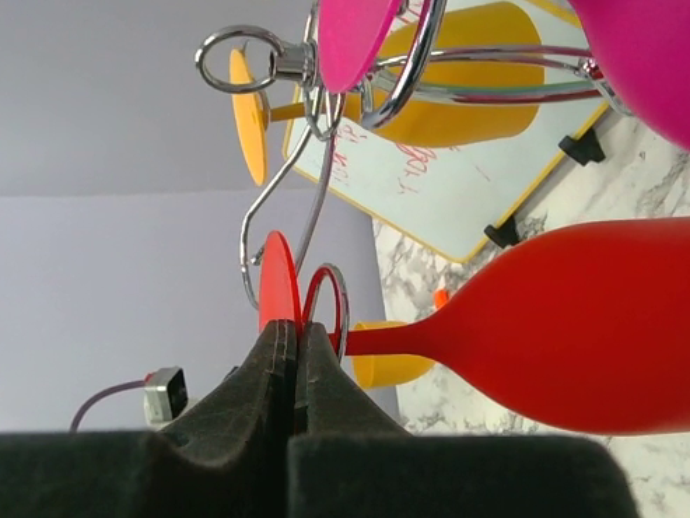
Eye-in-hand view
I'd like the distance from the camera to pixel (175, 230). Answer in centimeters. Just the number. 106.4
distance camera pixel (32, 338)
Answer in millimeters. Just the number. 937
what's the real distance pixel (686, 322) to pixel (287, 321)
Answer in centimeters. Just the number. 12.0
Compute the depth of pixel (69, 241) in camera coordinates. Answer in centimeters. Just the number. 100.3
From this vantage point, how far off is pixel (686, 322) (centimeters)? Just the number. 16.7
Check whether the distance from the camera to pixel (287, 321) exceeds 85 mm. yes
